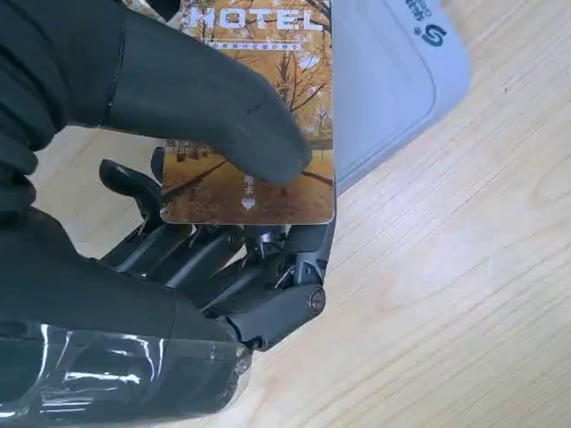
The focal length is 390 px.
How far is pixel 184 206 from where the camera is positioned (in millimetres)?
118

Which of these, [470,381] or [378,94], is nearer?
[378,94]

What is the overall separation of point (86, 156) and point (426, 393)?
0.725 ft

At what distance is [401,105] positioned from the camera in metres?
0.150

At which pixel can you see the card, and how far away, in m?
(293, 201), 0.118 m

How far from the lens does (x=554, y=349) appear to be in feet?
0.697

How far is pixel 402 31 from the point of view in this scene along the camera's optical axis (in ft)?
0.476

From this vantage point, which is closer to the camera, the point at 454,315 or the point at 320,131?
the point at 320,131

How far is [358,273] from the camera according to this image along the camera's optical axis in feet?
0.634

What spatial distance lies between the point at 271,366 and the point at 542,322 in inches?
5.95

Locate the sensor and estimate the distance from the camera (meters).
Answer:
[392,80], 0.148 meters

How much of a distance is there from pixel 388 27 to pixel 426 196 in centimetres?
7.8

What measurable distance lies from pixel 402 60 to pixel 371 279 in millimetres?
104

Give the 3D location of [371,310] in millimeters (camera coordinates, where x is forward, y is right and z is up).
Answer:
(200, 45, -51)

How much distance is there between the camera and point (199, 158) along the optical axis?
118 mm

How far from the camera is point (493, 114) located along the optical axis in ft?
0.560

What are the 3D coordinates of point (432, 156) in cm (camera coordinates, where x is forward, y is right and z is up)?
(17.6, 6.8, 2.7)

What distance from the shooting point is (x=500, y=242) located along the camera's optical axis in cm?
19.1
